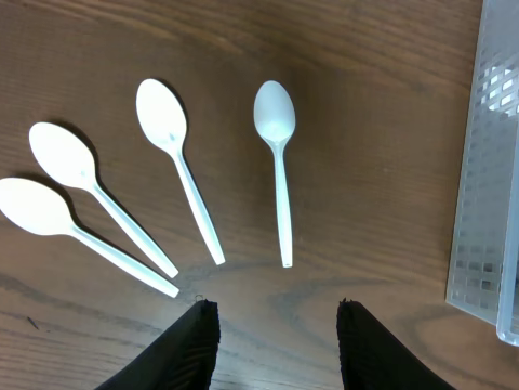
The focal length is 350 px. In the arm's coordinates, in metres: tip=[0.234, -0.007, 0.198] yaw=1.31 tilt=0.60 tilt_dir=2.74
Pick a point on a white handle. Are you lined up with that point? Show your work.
White handle: pixel (128, 264)
Spot straight below the gripper: (248, 268)
Offset right in the picture ≈ -0.101 m
Offset up in the picture ≈ 0.002 m
Picture right, in the arm's axes = (cos(yaw), sin(yaw)) = (cos(1.31), sin(1.31)) = (0.258, 0.966)
Picture up, in the arm's axes = (-sin(yaw), cos(yaw)) = (-0.966, 0.258)
Move = offset right × picture right + offset up × picture up = -0.101 × (0.258, 0.966) + 0.002 × (-0.966, 0.258) = (-0.028, -0.097) m
Goal = tip + move = (0.234, -0.007) + (-0.028, -0.097) = (0.206, -0.104) m
Length of the move = √((-0.028)² + (-0.097)²) = 0.101 m
Lined up (within 0.02 m)? 0.101 ≥ 0.02, so no
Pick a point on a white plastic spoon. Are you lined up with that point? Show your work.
White plastic spoon: pixel (63, 155)
Spot straight below the gripper: (248, 268)
Offset right in the picture ≈ -0.159 m
Offset up in the picture ≈ 0.093 m
Picture right, in the arm's axes = (cos(yaw), sin(yaw)) = (cos(1.31), sin(1.31)) = (0.258, 0.966)
Picture up, in the arm's axes = (-sin(yaw), cos(yaw)) = (-0.966, 0.258)
Move = offset right × picture right + offset up × picture up = -0.159 × (0.258, 0.966) + 0.093 × (-0.966, 0.258) = (-0.131, -0.130) m
Goal = tip + move = (0.234, -0.007) + (-0.131, -0.130) = (0.103, -0.137) m
Length of the move = √((-0.131)² + (-0.130)²) = 0.185 m
Lined up (within 0.02 m)? 0.185 ≥ 0.02, so no
